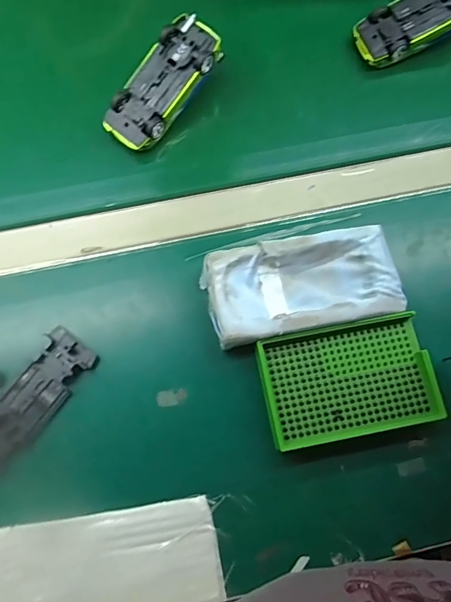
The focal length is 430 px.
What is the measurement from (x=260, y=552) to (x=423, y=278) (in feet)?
0.915

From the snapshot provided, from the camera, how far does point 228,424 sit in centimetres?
36.4

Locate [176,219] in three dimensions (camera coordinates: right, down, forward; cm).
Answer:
(-5.0, -8.1, 43.4)

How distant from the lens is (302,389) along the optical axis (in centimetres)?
36.0

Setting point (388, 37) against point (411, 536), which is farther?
point (388, 37)

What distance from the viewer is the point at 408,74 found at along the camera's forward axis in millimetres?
502

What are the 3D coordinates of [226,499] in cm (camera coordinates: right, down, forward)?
(0.0, 16.1, 34.6)

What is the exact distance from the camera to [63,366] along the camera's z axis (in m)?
0.360

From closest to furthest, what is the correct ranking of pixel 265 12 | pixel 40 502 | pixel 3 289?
pixel 40 502, pixel 3 289, pixel 265 12

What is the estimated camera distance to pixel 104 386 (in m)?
0.362

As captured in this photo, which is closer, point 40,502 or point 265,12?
point 40,502

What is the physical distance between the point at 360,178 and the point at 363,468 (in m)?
0.272

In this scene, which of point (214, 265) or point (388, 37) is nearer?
point (214, 265)

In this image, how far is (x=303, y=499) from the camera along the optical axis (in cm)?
35.0

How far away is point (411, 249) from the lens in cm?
41.3

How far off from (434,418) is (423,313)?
0.330ft

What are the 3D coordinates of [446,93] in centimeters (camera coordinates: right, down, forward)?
(25.4, -23.9, 51.8)

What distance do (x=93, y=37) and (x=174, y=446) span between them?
0.796 m

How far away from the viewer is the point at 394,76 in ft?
1.642

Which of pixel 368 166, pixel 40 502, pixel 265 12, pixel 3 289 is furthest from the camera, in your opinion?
pixel 265 12

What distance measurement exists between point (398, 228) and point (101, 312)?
0.937 feet

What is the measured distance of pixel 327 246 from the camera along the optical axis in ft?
1.255

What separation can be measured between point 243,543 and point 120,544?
96 mm
